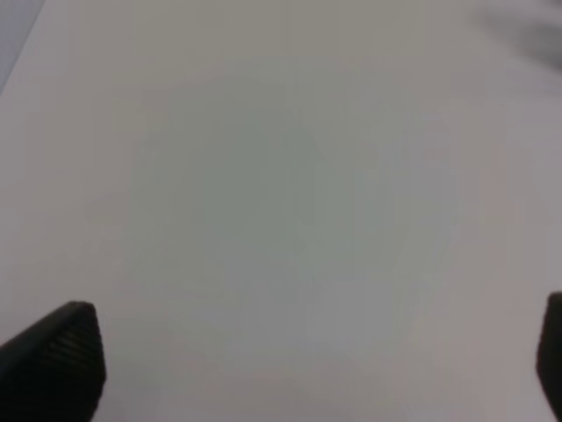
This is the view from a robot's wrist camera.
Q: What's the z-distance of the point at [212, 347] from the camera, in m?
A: 0.317 m
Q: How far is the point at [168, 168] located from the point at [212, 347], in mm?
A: 148 mm
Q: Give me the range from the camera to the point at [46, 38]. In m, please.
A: 0.495 m
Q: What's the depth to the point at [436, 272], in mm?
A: 345 mm
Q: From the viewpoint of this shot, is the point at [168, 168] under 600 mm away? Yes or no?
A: yes
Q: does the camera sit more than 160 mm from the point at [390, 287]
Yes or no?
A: yes
